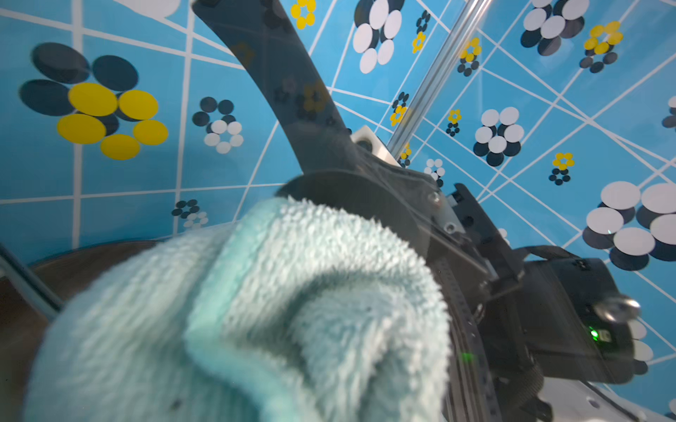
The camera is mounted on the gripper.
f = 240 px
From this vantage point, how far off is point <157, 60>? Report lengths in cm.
About 24.6 cm.
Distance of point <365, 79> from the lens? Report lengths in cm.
The camera is 44.8 cm from point <365, 79>.
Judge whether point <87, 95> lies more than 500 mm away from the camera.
No
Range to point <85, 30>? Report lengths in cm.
Roughly 20.4 cm from the viewpoint.
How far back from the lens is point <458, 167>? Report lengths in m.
Estimated at 0.577 m.
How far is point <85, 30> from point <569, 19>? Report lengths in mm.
Just about 680 mm.
